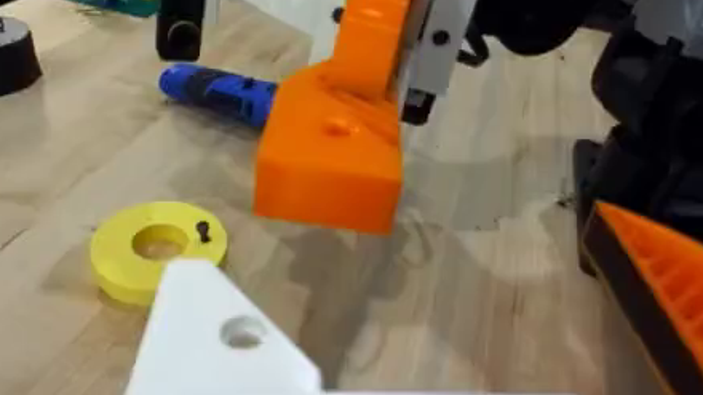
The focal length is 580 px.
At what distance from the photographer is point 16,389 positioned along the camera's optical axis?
301 mm

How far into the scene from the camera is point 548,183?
0.540 meters

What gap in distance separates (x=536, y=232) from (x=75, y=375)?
0.348 meters

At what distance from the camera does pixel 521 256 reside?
1.474ft

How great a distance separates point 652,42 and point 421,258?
0.214 m

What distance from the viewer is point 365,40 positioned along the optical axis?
0.185 meters

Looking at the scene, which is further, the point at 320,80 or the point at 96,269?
the point at 96,269

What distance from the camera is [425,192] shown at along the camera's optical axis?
0.501 m

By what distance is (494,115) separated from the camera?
2.089 feet

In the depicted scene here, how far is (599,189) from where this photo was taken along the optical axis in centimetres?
46.6

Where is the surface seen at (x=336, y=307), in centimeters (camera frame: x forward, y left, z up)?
(38.0, 1.0, -7.2)

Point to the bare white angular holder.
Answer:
(229,362)

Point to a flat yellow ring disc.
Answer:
(158, 247)

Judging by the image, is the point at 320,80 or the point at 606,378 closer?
the point at 320,80

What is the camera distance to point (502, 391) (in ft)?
1.142

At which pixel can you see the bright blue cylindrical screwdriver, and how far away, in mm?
(218,88), 535 mm

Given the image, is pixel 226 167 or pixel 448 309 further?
pixel 226 167

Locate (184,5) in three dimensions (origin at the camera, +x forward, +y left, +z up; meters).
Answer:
(0.351, 0.103, 0.118)

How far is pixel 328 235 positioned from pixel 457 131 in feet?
0.729

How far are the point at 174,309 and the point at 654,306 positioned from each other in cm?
13.3
